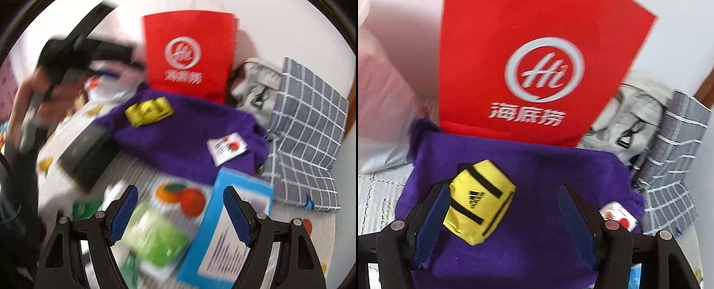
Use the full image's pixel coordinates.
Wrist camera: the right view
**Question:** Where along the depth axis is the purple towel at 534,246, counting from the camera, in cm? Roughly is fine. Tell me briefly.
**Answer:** The purple towel at 534,246 sits 24 centimeters from the camera.

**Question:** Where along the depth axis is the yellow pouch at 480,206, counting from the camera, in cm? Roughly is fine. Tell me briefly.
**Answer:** The yellow pouch at 480,206 sits 23 centimeters from the camera.

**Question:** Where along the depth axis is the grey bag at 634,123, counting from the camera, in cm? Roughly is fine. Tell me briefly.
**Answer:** The grey bag at 634,123 sits 33 centimeters from the camera.

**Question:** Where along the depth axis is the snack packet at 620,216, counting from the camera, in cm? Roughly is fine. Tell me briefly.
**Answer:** The snack packet at 620,216 sits 28 centimeters from the camera.

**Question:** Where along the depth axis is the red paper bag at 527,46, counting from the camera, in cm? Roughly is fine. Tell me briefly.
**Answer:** The red paper bag at 527,46 sits 18 centimeters from the camera.

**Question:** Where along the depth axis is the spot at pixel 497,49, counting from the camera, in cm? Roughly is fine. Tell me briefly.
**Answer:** The spot at pixel 497,49 sits 17 centimeters from the camera.

